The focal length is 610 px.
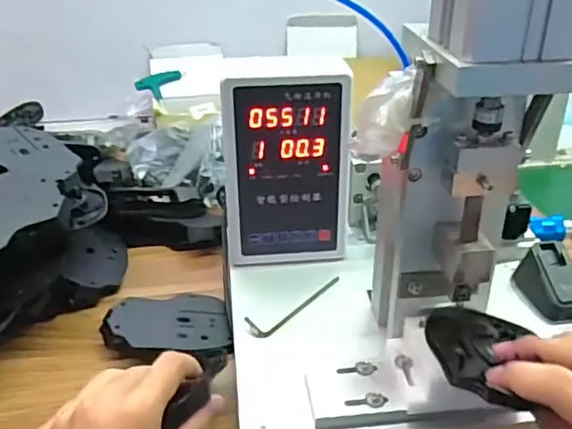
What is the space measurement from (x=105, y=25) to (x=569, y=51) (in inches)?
34.10

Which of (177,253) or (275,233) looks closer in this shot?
(275,233)

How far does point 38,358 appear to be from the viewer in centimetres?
50.2

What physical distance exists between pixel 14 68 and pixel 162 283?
561mm

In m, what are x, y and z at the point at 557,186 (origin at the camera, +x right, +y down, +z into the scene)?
(0.409, -0.042, 0.910)

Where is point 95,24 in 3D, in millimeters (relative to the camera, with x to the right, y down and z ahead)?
(-315, -315, 1002)

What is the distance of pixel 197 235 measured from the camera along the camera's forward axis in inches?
24.22

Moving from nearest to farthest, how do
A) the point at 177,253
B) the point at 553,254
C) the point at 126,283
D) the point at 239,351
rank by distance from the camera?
1. the point at 239,351
2. the point at 553,254
3. the point at 126,283
4. the point at 177,253

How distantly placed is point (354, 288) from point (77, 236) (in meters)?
0.29

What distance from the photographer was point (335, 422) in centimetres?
39.6

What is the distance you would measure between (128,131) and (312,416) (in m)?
0.64

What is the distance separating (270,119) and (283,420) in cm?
23.7

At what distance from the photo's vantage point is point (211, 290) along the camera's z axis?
602mm

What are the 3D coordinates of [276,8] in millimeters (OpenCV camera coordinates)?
(-17, -349, 1024)

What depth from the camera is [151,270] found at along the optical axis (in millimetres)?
611

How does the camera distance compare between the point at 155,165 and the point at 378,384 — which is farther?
the point at 155,165

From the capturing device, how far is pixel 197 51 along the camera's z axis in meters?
1.01

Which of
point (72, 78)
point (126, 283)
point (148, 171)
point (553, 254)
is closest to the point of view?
point (553, 254)

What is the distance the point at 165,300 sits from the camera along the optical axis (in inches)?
20.80

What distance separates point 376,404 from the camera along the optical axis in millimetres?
401

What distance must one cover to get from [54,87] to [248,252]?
0.62 m

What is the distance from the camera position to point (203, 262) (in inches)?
25.42

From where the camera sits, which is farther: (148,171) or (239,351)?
(148,171)
